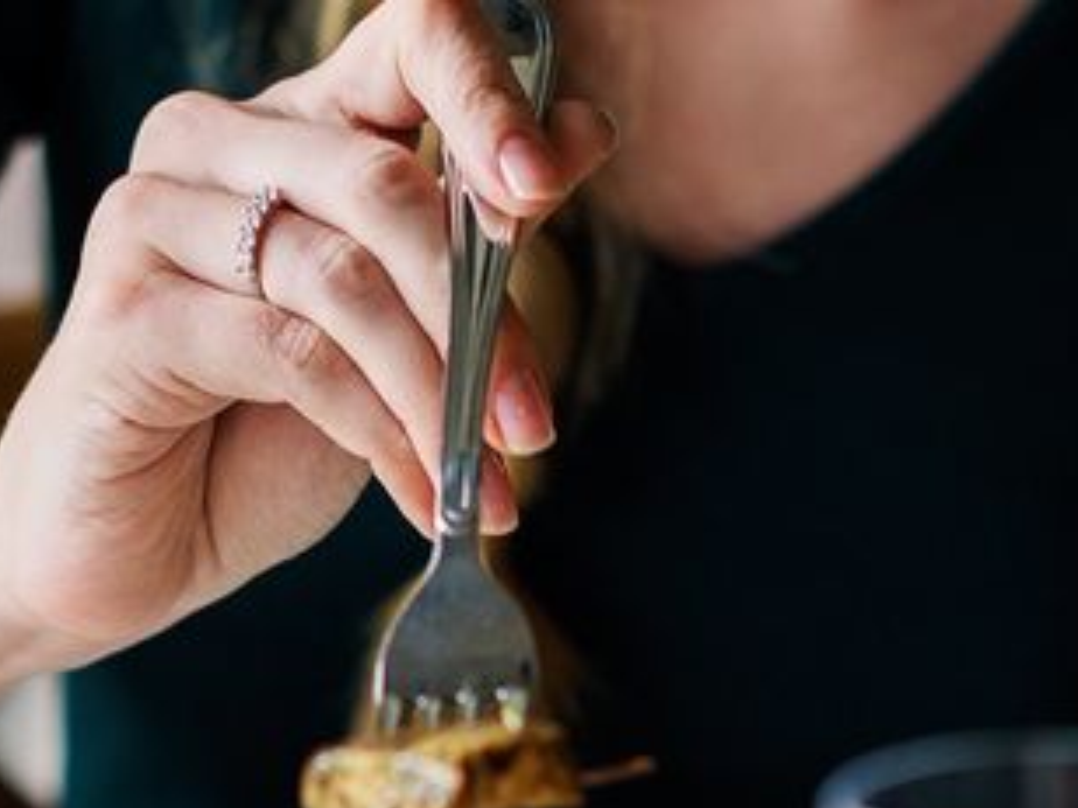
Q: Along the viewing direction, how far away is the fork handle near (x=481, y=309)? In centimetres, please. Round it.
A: Approximately 108 cm.
